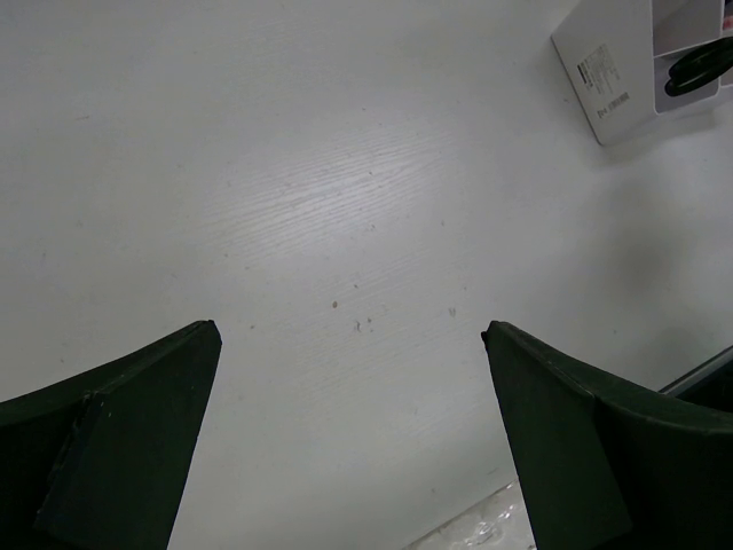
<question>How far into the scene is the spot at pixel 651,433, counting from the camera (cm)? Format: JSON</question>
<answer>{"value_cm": 6.4}</answer>
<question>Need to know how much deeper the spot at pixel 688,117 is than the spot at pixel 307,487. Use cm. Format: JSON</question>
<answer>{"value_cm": 17.3}</answer>
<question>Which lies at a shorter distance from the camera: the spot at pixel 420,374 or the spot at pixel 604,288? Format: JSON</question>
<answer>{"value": "spot at pixel 420,374"}</answer>
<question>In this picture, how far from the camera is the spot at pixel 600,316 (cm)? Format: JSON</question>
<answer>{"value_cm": 44.9}</answer>
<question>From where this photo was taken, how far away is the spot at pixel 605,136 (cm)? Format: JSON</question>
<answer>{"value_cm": 47.3}</answer>
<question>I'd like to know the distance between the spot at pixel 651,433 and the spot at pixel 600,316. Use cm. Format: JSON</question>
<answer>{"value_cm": 43.0}</answer>
